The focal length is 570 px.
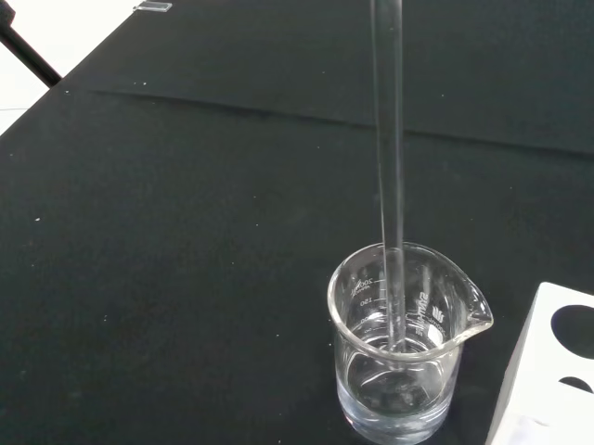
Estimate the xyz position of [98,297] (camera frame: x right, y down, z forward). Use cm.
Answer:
(-14.3, 5.3, 40.6)

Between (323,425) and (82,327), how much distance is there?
17.8cm

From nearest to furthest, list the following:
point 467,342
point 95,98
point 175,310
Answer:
1. point 467,342
2. point 175,310
3. point 95,98

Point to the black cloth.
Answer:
(187, 232)

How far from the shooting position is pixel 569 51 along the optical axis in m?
0.581

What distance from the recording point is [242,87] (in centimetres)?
57.9

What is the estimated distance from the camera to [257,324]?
1.249 ft

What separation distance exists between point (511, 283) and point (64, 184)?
1.216ft

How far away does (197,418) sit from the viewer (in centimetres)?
33.8

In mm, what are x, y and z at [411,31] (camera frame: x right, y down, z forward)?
(124, -214, 633)

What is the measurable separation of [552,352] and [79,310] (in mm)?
303

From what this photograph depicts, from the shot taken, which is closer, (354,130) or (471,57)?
(354,130)

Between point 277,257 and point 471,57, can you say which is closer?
point 277,257

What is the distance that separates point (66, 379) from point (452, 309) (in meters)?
0.244

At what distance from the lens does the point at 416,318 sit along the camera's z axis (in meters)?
0.318

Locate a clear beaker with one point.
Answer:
(401, 339)

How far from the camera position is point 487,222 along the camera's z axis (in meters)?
0.429

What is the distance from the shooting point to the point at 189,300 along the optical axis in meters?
0.398

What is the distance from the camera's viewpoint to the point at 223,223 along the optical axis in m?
0.448
